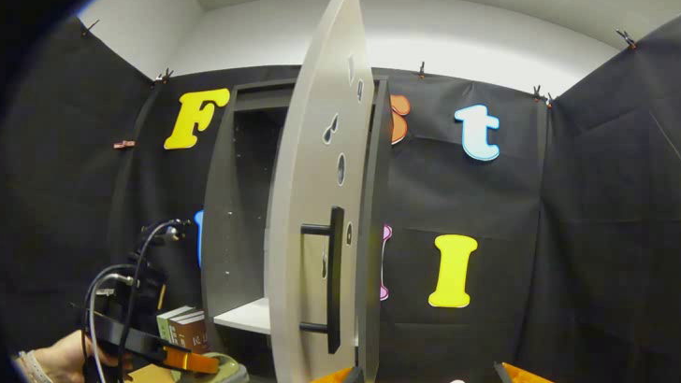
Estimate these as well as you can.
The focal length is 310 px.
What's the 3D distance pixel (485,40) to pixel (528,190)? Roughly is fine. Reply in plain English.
approx 97 centimetres
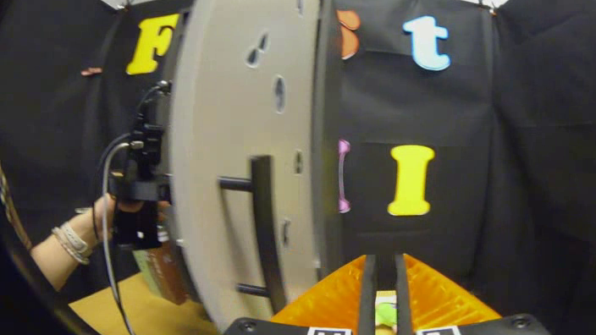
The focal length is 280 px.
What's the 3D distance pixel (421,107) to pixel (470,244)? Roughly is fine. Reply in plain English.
approx 68 centimetres
